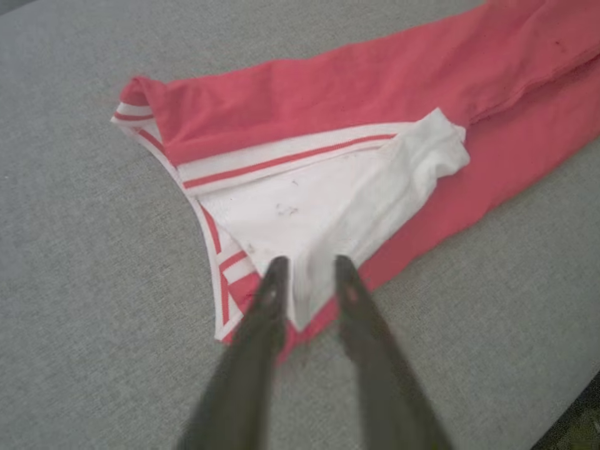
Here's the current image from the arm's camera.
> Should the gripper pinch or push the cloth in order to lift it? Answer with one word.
Pinch
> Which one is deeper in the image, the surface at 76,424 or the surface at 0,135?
the surface at 0,135
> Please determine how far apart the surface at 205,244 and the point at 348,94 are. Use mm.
119 mm
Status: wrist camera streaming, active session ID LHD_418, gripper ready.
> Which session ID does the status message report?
The status message reports session ID LHD_418.
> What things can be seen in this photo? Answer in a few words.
Red and white cloth, grey fabric-like surface, gripper fingers
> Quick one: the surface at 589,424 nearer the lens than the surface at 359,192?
no
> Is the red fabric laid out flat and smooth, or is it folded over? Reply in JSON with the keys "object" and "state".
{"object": "red fabric", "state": "folded over"}
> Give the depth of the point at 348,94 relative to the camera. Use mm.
181 mm
